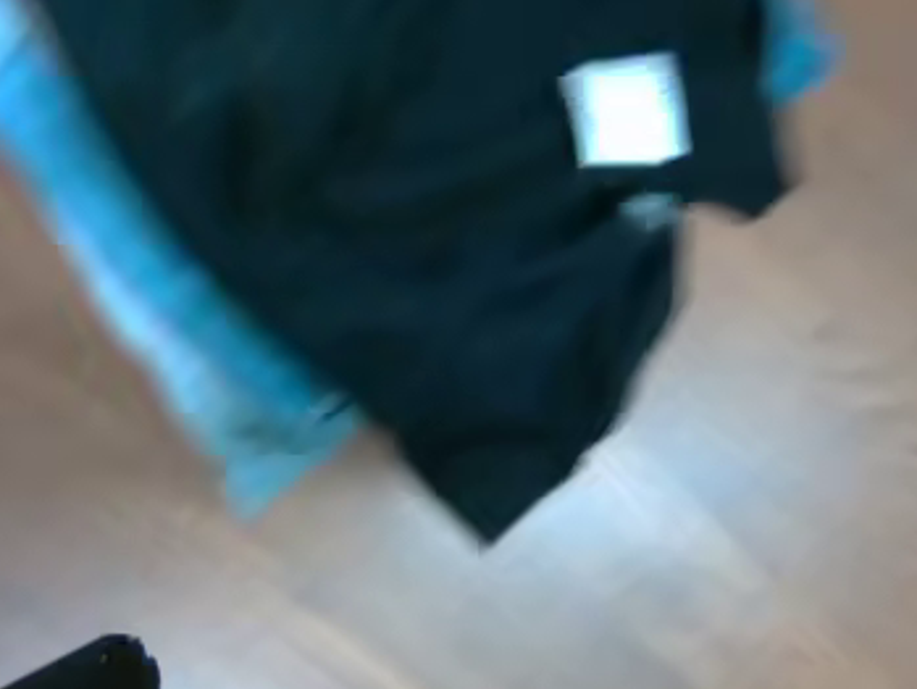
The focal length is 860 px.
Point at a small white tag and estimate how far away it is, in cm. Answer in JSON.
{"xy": [624, 93], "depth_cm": 23.6}
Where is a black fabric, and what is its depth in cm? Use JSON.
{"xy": [319, 53], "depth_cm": 24.2}
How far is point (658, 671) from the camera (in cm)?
44.1
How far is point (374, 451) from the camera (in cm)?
41.6
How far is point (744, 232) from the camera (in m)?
0.45
